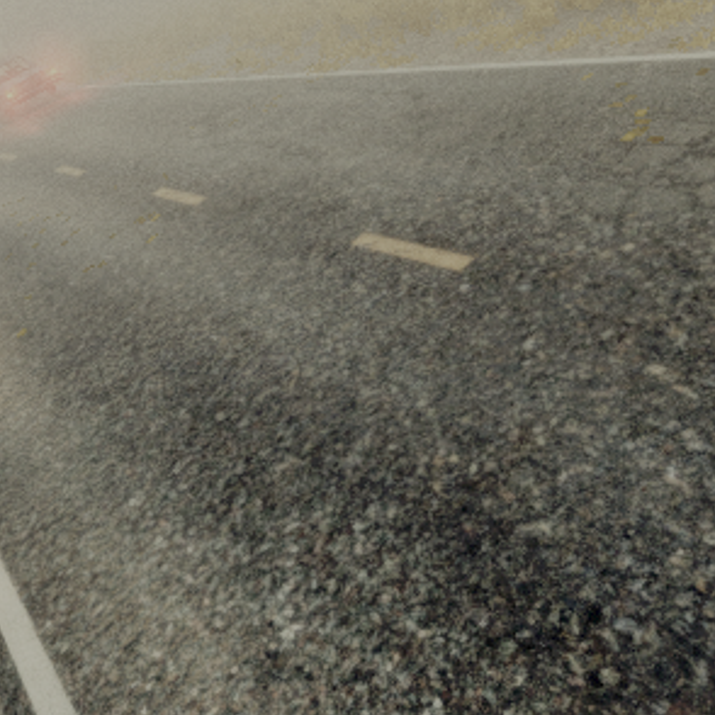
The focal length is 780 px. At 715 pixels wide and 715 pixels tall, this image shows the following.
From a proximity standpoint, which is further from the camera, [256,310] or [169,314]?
[169,314]

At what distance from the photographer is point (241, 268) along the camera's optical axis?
300 inches

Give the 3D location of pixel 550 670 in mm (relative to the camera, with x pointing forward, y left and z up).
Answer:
(3189, -793, -1231)

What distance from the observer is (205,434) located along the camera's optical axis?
5737 mm

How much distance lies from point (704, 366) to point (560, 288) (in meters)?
1.29

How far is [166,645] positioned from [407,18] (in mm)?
10755

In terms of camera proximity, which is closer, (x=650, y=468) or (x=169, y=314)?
(x=650, y=468)

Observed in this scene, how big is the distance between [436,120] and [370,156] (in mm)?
884

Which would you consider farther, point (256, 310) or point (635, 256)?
point (256, 310)

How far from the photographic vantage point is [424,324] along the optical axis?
17.8ft

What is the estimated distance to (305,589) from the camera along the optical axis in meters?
4.20

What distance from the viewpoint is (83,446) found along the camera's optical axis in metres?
6.46

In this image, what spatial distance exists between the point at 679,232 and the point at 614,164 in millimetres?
1322

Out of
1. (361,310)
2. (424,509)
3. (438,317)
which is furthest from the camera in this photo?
(361,310)

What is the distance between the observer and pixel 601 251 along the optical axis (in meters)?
5.08

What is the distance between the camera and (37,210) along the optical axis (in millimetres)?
13051

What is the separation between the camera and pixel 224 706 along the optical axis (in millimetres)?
3942

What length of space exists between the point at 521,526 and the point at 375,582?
78 centimetres

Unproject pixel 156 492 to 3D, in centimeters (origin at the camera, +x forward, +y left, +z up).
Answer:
(551, 127, -85)

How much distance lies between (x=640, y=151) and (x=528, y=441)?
10.1 feet

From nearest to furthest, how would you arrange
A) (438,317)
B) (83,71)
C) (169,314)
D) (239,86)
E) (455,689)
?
(455,689)
(438,317)
(169,314)
(239,86)
(83,71)

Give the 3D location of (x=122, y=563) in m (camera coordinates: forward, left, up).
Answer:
(5.14, 1.37, -1.20)

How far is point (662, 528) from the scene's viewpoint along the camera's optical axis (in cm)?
335
